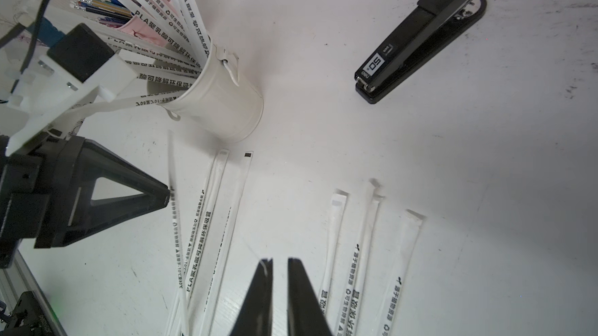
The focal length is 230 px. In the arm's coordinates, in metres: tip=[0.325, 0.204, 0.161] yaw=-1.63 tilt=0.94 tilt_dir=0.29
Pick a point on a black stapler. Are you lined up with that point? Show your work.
Black stapler: at (452, 5)
Where the gripper would land, going straight down: (342, 255)
Offset right in the picture ~ 0.126 m
Offset up in the picture ~ 0.199 m
Picture right, in the arm's axes = (cos(yaw), sin(yaw)) = (cos(-1.63), sin(-1.63)) = (-0.059, -0.998)
Picture up, in the arm's axes = (-sin(yaw), cos(yaw)) = (0.998, -0.059)
Move = offset right * picture right + offset up * picture up = 0.126 * (-0.059, -0.998) + 0.199 * (0.998, -0.059) = (0.191, -0.137) m
Goal = tip + move = (0.325, 0.204) + (0.191, -0.137) = (0.516, 0.067) m
Length of the move = sqrt(0.191**2 + (-0.137)**2) = 0.235 m
Lined up (within 0.02 m)? 0.235 >= 0.02, so no
